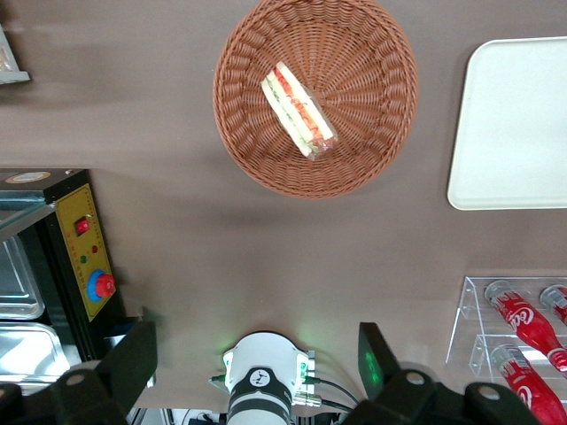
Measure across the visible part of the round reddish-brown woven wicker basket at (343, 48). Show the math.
Physical size ≈ 29.1 cm
Edge pixels: (213, 99), (416, 99)
Size in pixels = 416 - 213 = 203 px
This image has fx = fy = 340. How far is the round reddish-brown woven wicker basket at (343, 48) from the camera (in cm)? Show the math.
Distance from the camera = focal length · physical size / size in pixels = 340 · 29.1 / 203 = 48.7 cm
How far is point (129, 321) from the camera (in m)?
0.730
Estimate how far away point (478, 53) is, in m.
0.504
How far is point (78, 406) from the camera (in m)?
0.091
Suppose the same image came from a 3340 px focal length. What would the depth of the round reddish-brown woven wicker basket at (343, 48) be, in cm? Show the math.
Distance from the camera = focal length · physical size / size in pixels = 3340 · 29.1 / 203 = 478.8 cm
